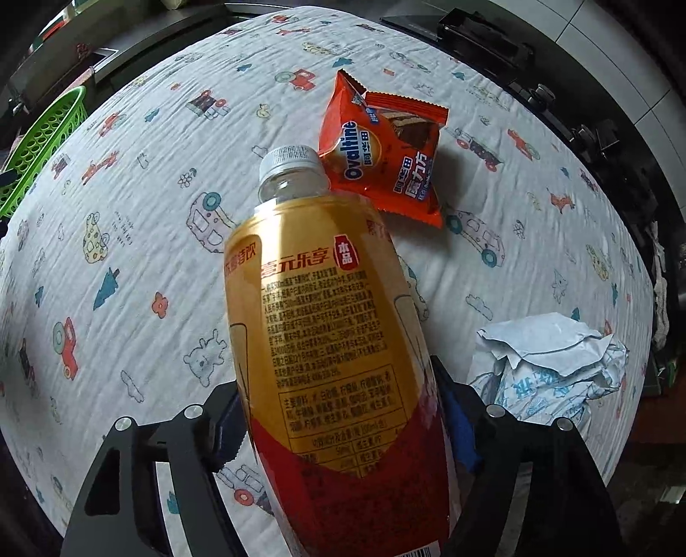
Input: i need the depth for point <217, 426>
A: 0.036 meters B: 0.019 meters C: 0.068 meters
Output: C
Input: In this image, is the bottle seen at <338, 343> over 0.12 meters away from the camera?
A: No B: Yes
Output: A
Input: Depth of point <133, 166> from the viewer?
A: 0.222 meters B: 0.139 meters
Output: B
Input: From where the camera stands, is point <500, 110> or point <386, 208> closer?
A: point <386, 208> B: point <500, 110>
Output: A
Input: Looking at this photo, what's the depth of point <519, 299>?
A: 0.146 meters B: 0.246 meters
Output: A
Input: How much greater is the camera distance to point <184, 217> than to point <236, 481>?
A: 0.007 meters B: 0.031 meters C: 0.015 meters
Output: B
